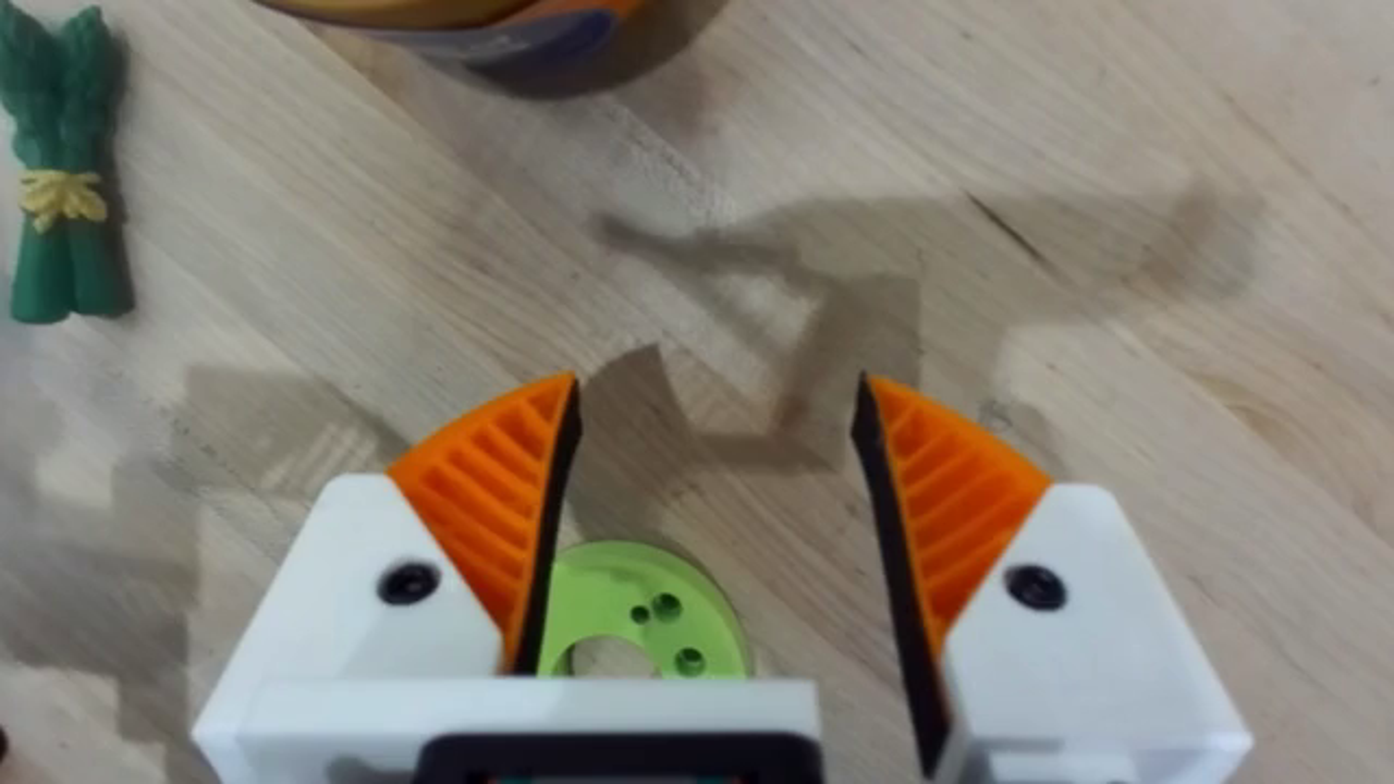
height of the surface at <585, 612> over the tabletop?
2.0 cm
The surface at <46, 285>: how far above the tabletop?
1.6 cm
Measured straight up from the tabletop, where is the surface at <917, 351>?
0.0 cm
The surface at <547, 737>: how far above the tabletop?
17.9 cm
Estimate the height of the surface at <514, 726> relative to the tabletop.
17.8 cm
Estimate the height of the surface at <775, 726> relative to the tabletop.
17.5 cm
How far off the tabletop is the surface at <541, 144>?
0.0 cm
